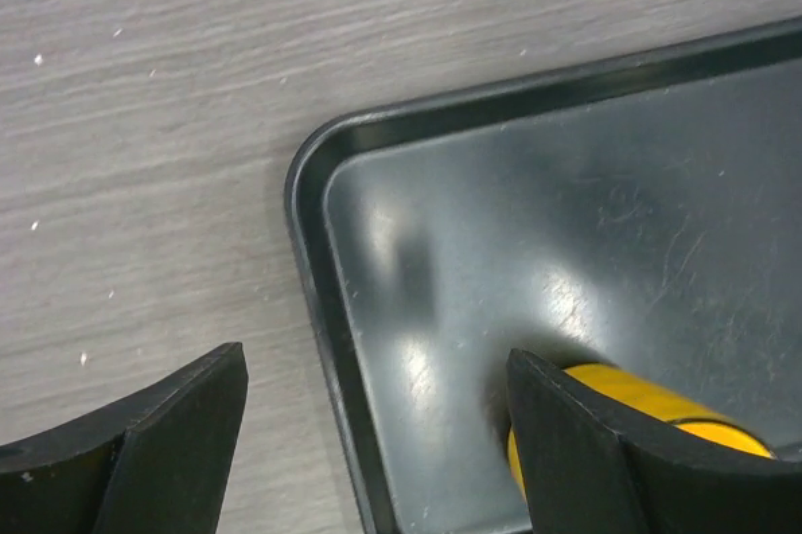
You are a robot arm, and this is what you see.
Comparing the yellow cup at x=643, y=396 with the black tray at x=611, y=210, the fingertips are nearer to the yellow cup.
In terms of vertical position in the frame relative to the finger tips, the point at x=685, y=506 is further down.
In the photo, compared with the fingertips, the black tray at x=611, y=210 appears higher.
